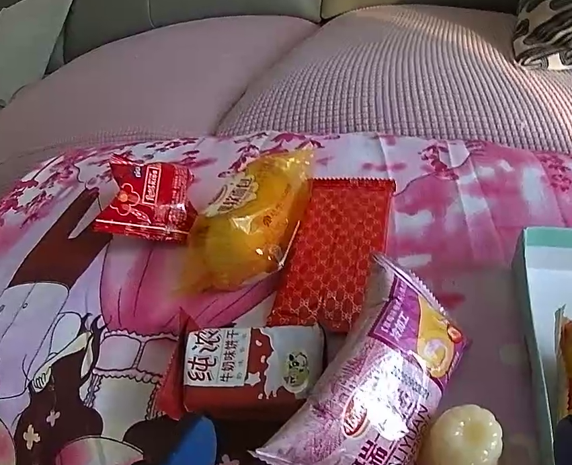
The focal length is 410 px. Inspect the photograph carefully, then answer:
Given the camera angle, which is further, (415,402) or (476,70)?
(476,70)

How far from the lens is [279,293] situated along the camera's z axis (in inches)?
8.95

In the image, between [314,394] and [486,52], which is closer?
[314,394]

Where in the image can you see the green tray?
(544, 376)

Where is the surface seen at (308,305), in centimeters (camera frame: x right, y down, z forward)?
(1.2, 3.9, 21.6)

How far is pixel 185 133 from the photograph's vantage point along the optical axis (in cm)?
47.6

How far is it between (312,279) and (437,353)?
8.9 cm

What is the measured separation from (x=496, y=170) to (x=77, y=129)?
543mm

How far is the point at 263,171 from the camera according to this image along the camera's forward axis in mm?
250

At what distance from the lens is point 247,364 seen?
0.178m

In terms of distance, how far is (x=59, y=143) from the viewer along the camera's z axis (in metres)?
0.530

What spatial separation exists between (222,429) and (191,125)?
1.286ft

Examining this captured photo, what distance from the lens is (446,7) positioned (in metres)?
0.686

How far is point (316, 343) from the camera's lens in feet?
0.589

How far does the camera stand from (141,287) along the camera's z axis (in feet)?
0.820

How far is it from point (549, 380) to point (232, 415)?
0.486ft

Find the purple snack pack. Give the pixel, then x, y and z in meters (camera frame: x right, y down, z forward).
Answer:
(384, 410), at (0.034, 0.064, 0.137)

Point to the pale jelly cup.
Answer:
(463, 463)

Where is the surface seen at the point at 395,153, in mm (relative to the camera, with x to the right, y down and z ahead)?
(83, -63, 314)

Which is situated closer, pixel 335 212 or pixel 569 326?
pixel 569 326
